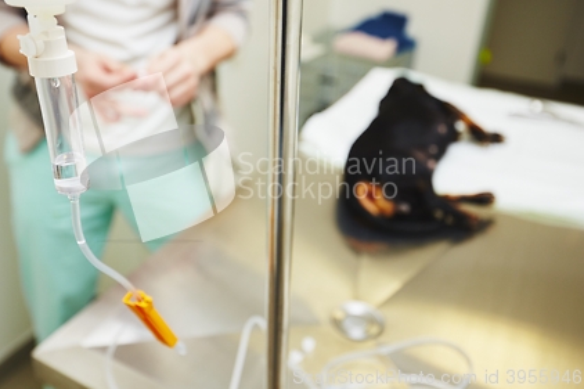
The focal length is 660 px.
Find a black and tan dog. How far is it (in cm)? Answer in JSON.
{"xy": [407, 173], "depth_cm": 143.6}
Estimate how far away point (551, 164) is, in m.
1.580
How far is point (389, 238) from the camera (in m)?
1.319
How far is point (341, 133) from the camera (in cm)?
169.4
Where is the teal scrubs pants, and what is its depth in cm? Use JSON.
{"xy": [56, 237], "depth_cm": 111.4}
